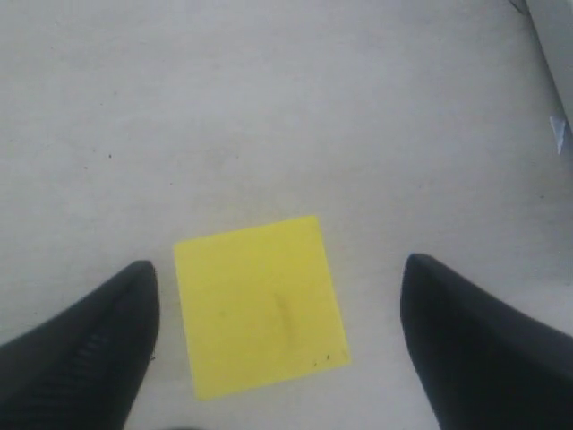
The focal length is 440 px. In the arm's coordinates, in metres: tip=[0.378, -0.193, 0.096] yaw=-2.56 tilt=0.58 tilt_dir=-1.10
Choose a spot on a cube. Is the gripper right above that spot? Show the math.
Cube: pixel (260, 305)
Where the gripper would land: (280, 306)
Error right in the picture: about -0.008 m
Error up in the picture: about 0.001 m
Picture right, in the arm's axes = (cos(yaw), sin(yaw)) = (cos(-2.56), sin(-2.56)) = (-0.836, -0.549)
Picture up, in the arm's axes = (-sin(yaw), cos(yaw)) = (0.549, -0.836)
Move = error right * picture right + error up * picture up = -0.008 * (-0.836, -0.549) + 0.001 * (0.549, -0.836) = (0.007, 0.004) m
Target = tip + move = (0.378, -0.193) + (0.007, 0.004) = (0.385, -0.189) m
Length of the move = sqrt(0.007^2 + 0.004^2) = 0.008 m
Lined up (within 0.02 m)? 0.008 < 0.02, so yes
